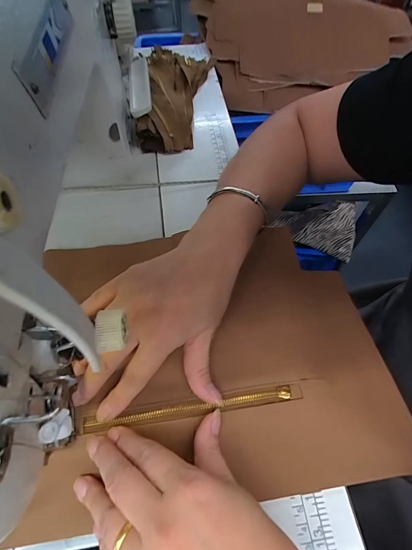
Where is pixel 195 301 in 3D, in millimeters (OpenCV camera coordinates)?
(-8, 20, 221)

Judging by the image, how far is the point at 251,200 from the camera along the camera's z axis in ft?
0.888

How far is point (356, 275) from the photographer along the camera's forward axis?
103.5cm

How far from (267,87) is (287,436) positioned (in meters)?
0.596

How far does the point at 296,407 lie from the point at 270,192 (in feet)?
0.710

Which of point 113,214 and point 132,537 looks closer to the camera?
point 132,537

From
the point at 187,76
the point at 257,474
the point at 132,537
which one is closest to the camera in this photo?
the point at 132,537

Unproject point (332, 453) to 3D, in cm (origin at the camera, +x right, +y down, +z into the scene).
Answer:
(9.5, 13.3, 22.4)

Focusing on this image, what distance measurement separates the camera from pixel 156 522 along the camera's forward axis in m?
0.162

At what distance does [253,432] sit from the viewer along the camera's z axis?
233 mm

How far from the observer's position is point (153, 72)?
45.2 centimetres

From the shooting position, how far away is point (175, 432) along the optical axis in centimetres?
23.2

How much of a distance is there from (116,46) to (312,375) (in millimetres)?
402

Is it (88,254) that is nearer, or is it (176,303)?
(176,303)

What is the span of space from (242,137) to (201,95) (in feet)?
0.432

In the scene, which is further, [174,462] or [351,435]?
[351,435]

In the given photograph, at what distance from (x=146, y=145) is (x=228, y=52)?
361 millimetres

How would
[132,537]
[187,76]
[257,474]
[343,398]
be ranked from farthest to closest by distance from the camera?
1. [187,76]
2. [343,398]
3. [257,474]
4. [132,537]

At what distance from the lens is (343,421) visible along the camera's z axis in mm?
234

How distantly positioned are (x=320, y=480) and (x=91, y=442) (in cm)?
17.1

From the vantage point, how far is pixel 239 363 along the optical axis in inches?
10.06

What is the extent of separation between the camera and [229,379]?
25.2cm

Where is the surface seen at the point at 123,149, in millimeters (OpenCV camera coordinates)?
(-91, -139, 333)
